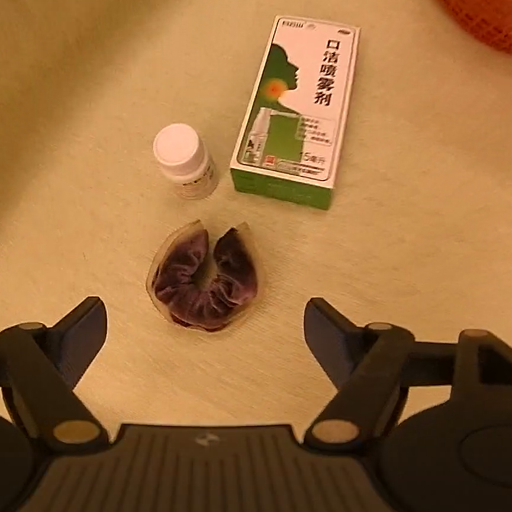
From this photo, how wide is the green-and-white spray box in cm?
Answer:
approx. 5.0 cm
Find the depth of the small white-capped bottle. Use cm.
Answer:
approx. 20.4 cm
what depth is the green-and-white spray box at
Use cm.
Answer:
approx. 21.9 cm
